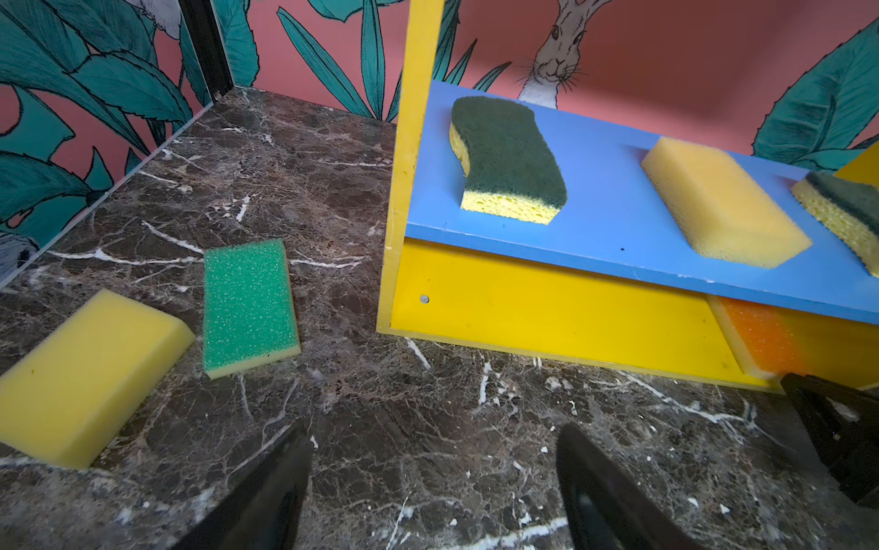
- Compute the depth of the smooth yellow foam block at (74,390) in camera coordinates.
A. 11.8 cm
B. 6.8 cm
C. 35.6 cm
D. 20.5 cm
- D
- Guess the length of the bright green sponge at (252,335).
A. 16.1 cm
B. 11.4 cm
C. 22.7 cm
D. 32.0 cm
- B
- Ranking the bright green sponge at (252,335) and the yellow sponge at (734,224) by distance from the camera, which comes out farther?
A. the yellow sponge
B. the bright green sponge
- B
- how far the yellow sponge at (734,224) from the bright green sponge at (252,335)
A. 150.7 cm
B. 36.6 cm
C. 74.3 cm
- B
